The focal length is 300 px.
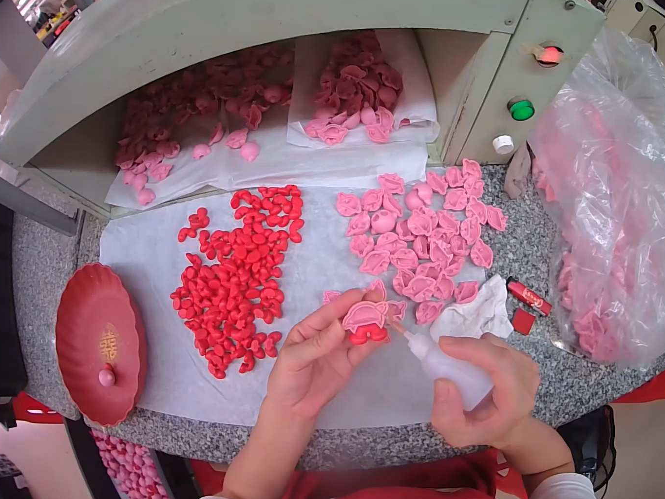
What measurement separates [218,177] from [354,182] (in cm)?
18.5

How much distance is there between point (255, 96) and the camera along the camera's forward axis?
427mm

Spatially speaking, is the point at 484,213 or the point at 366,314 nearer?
the point at 366,314

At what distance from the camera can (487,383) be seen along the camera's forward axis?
157 millimetres

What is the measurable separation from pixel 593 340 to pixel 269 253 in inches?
17.97

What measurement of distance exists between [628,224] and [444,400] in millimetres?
432

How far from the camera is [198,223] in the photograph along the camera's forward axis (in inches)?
15.50

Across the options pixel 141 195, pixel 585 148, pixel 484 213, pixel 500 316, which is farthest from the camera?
pixel 141 195

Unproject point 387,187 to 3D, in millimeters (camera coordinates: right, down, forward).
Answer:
(69, -79, 375)

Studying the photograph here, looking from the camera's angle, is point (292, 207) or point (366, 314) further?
point (292, 207)

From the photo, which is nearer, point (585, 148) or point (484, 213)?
point (585, 148)

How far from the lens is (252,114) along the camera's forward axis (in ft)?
1.333

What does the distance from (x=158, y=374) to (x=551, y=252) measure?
583 millimetres

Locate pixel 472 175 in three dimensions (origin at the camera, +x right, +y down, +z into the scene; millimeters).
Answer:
(189, -104, 368)

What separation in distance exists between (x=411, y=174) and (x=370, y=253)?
4.78 inches

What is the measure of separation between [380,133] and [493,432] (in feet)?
1.184

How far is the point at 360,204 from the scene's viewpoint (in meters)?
0.369

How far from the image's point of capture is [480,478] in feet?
1.083

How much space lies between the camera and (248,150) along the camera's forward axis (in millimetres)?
396

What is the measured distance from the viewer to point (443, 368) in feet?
0.571

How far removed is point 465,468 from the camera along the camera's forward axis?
336mm

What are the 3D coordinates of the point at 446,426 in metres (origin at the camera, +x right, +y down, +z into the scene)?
(0.069, 0.113, 0.155)

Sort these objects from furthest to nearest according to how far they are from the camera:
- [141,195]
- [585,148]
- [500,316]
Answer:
1. [141,195]
2. [500,316]
3. [585,148]
